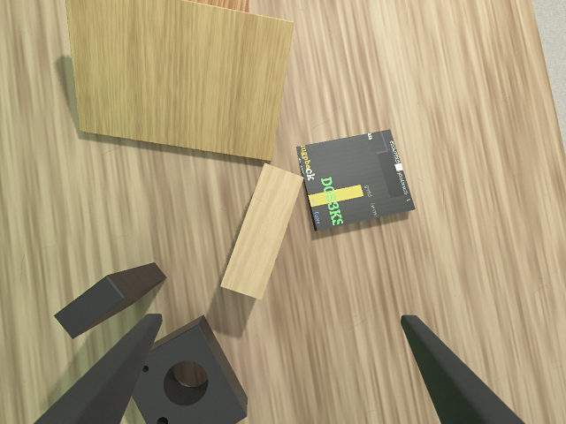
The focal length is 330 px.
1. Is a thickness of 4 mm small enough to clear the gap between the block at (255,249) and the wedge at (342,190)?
Yes.
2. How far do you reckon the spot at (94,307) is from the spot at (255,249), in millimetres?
94 mm.
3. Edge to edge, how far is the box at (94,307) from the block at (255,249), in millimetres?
43 mm.
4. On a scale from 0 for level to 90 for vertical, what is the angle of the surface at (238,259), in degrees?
0°.
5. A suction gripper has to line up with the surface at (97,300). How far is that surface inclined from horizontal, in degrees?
0°.
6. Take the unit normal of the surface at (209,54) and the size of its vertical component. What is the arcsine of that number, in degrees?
58°.
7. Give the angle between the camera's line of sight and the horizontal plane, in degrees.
83°.
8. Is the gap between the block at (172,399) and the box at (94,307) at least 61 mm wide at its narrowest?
No.
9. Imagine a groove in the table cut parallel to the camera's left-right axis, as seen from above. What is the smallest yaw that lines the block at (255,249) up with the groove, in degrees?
71°.
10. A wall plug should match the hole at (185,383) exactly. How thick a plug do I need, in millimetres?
29 mm.
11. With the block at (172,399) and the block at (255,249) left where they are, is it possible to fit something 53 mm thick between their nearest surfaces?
No.
